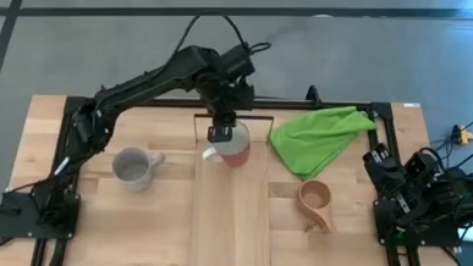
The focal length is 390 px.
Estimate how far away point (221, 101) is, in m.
0.860
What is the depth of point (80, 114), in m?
0.797
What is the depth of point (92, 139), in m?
0.763
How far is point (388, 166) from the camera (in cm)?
77.8
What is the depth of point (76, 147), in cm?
79.5
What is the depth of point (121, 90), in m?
0.742
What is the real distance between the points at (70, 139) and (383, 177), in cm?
63.9
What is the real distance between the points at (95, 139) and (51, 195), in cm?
23.8
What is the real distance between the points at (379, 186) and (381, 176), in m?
0.024
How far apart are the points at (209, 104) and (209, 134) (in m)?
0.068
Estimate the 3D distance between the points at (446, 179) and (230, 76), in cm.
48.4
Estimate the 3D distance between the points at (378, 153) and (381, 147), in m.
0.015
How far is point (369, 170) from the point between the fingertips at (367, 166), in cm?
0.8
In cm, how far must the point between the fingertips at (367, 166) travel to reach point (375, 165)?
2.3
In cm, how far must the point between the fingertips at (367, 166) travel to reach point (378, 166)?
2.8
